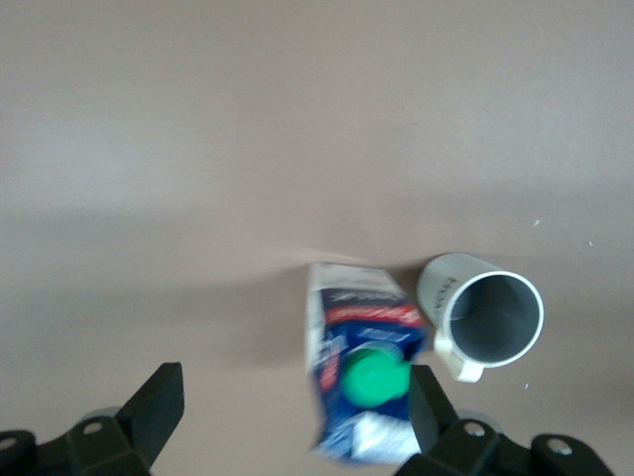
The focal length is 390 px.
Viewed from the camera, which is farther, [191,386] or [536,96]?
[191,386]

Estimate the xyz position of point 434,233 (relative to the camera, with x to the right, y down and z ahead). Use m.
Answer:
(0.118, -0.009, 0.395)

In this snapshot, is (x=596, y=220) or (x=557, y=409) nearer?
(x=596, y=220)

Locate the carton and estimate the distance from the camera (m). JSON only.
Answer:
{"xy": [362, 372], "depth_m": 0.207}

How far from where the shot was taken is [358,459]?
0.705 ft

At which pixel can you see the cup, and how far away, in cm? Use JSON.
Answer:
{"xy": [482, 314], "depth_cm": 38.4}

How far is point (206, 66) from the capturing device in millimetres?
367

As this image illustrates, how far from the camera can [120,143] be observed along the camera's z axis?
1.236ft

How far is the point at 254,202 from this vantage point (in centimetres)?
38.8

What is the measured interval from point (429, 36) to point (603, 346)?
1.241 feet

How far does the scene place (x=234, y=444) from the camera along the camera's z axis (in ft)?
1.410

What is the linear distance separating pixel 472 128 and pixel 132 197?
347 millimetres

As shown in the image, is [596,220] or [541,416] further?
[541,416]

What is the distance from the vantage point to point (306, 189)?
0.387m

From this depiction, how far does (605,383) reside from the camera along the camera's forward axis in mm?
425

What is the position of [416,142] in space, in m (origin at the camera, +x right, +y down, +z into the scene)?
(0.096, -0.099, 0.381)

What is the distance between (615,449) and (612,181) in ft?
1.003

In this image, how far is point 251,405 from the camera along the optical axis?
16.63 inches

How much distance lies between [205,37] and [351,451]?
36.9 cm

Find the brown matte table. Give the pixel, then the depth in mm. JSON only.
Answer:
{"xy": [297, 119], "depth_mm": 376}
